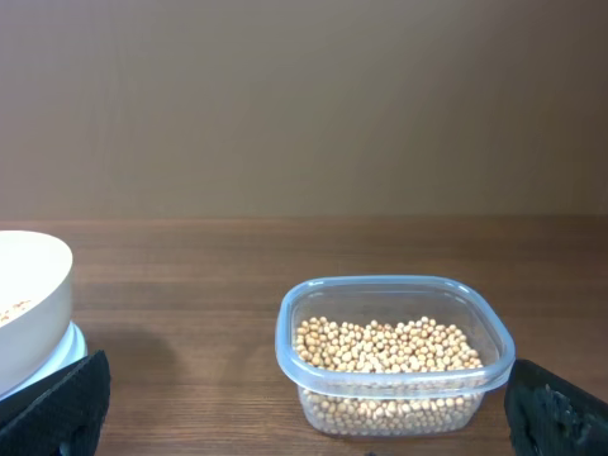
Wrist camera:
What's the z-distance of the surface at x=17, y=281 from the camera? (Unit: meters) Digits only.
0.358

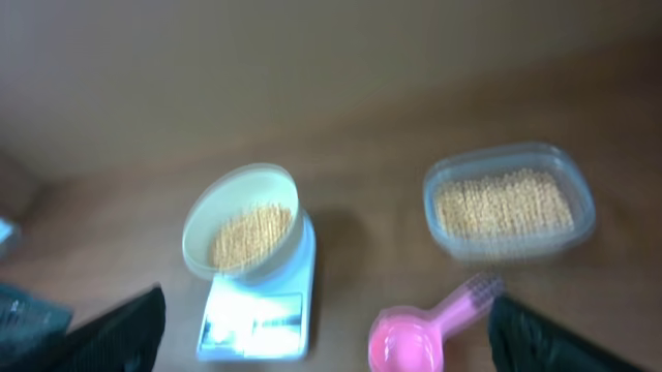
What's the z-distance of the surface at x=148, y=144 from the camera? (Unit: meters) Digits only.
0.817

